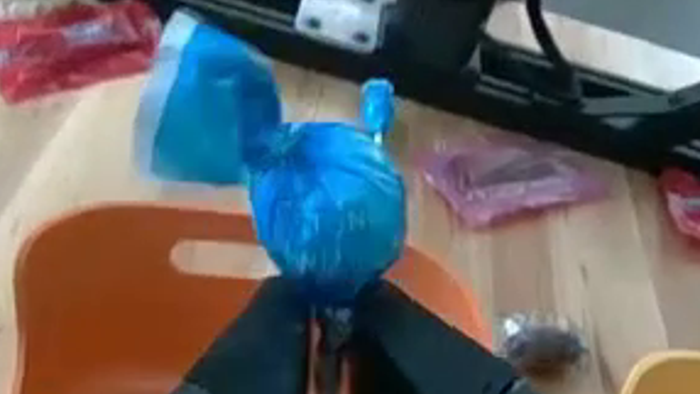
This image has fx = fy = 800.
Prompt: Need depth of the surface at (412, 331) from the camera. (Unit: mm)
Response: 87 millimeters

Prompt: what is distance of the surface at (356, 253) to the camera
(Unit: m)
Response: 0.096 meters

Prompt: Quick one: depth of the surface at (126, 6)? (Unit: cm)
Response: 45.8 centimeters

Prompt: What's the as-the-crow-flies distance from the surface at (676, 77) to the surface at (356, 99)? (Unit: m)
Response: 0.269 meters

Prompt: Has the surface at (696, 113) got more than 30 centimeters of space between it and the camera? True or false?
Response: true

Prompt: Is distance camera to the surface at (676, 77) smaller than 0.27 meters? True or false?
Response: false

